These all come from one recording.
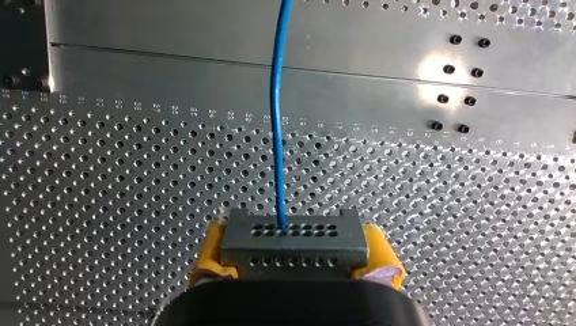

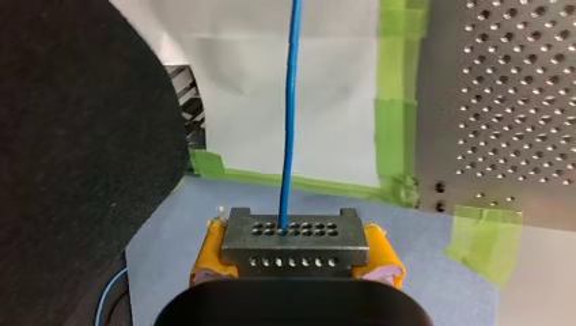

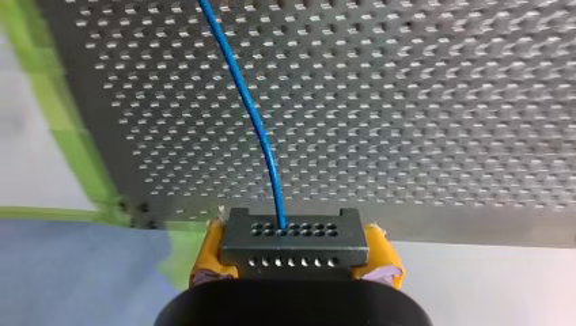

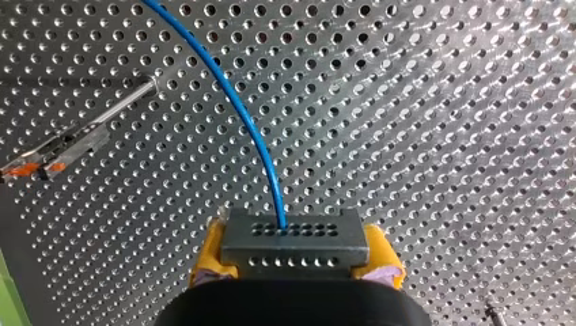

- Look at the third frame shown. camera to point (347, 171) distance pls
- about 425 mm
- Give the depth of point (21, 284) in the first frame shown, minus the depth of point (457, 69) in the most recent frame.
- 186 mm
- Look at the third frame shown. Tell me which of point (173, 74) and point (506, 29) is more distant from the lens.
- point (173, 74)
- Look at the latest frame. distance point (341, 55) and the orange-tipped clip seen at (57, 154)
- about 215 mm
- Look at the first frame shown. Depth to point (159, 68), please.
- about 431 mm
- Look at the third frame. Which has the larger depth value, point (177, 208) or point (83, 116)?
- point (177, 208)
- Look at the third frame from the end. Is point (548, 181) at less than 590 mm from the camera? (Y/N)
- Y
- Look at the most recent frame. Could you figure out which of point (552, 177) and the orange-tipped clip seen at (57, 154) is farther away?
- point (552, 177)
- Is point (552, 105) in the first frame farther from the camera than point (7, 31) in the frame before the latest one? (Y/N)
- Y
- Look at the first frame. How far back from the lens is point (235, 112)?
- about 445 mm
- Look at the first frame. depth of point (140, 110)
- about 444 mm
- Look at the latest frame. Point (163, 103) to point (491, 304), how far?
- about 386 mm
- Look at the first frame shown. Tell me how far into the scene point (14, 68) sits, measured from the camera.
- about 425 mm
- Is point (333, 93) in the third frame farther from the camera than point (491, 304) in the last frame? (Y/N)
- N
